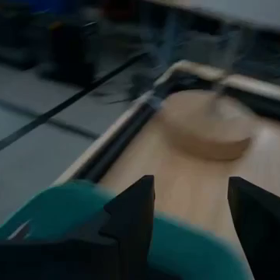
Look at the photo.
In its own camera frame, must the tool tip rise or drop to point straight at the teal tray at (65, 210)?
down

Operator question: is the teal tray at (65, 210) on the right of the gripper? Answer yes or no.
no

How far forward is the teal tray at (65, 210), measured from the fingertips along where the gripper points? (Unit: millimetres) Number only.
68

